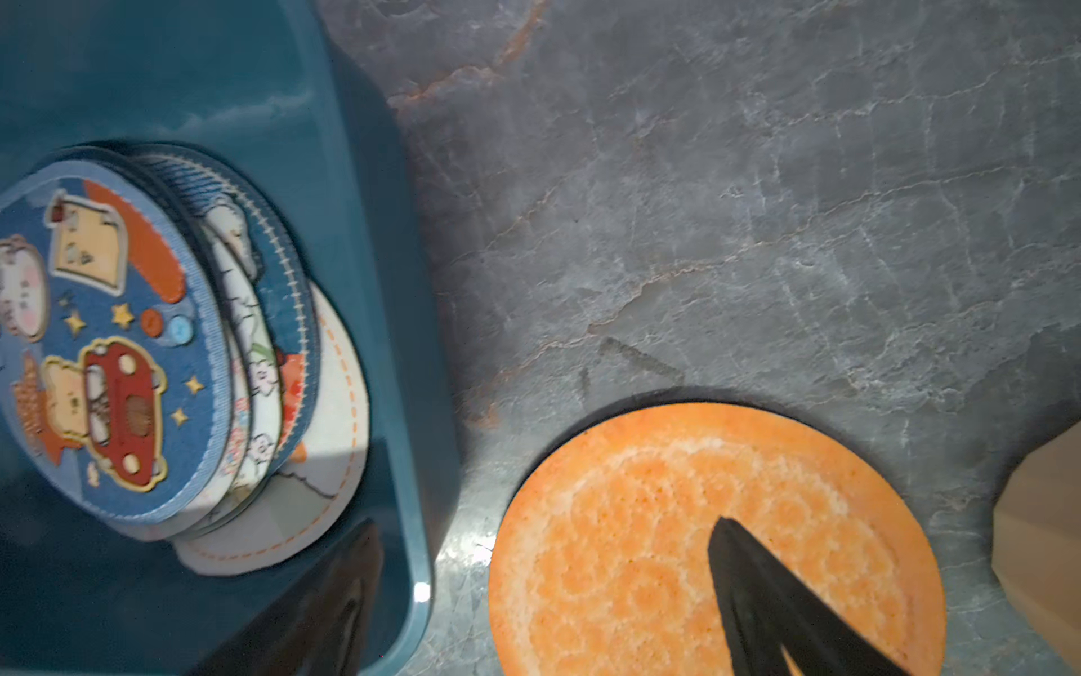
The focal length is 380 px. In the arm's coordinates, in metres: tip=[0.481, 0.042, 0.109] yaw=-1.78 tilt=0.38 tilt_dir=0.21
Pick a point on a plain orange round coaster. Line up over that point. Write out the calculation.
Plain orange round coaster: at (614, 555)
Where the gripper would land: (572, 419)
Error right in the picture ≈ 0.023 m
Error up in the picture ≈ -0.065 m
Picture right, in the arm's axes = (cos(yaw), sin(yaw)) = (cos(-1.78), sin(-1.78)) = (-0.208, -0.978)
Picture up, in the arm's axes = (-sin(yaw), cos(yaw)) = (0.978, -0.208)
Move = error right × picture right + error up × picture up = 0.023 × (-0.208, -0.978) + (-0.065) × (0.978, -0.208) = (-0.068, -0.009) m
Goal = tip + move = (0.481, 0.042) + (-0.068, -0.009) = (0.413, 0.033) m
Length of the move = √((-0.068)² + (-0.009)²) = 0.069 m
Lined up to begin with (within 0.02 m)? 0.069 ≥ 0.02, so no
